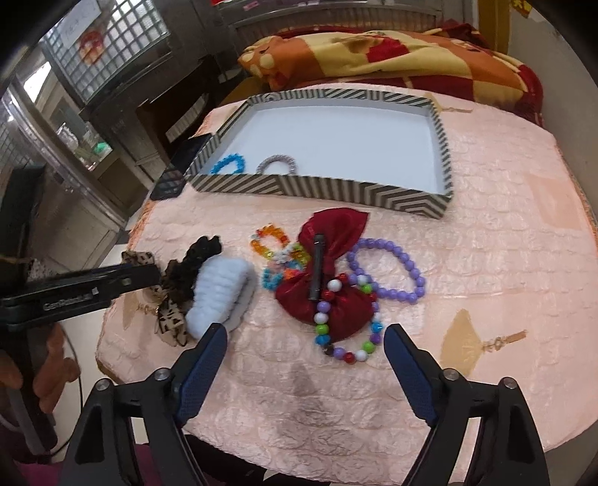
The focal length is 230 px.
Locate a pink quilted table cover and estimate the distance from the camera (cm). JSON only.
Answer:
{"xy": [486, 262], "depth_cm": 17.7}

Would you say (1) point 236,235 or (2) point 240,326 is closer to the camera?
(2) point 240,326

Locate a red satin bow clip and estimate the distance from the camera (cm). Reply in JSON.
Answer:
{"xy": [331, 269], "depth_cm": 18.2}

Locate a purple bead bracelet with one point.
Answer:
(389,271)

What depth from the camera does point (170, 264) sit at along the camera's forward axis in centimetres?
23.3

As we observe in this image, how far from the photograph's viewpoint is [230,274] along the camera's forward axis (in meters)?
0.190

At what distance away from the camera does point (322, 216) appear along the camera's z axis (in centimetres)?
18.9

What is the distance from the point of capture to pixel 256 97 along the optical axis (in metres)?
0.344

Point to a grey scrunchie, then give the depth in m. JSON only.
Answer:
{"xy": [277, 165], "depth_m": 0.283}

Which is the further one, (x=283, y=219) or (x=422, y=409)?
(x=283, y=219)

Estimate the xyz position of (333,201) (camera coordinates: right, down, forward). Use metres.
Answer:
(0.034, -0.068, 0.239)

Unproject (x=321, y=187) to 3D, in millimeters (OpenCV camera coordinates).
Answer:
(20, -79, 223)

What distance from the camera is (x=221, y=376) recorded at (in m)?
0.186

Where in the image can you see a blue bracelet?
(228, 165)

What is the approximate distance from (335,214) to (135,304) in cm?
26.5

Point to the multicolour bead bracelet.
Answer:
(350, 337)

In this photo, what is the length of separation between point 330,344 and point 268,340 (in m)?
0.055

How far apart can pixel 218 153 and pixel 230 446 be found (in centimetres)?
38.3

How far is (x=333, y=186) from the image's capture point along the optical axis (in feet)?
0.706

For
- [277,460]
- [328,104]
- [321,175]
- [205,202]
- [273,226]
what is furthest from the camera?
[328,104]

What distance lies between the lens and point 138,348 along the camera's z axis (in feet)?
0.702

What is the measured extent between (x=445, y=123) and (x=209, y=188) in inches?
15.09

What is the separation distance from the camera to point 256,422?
163 millimetres
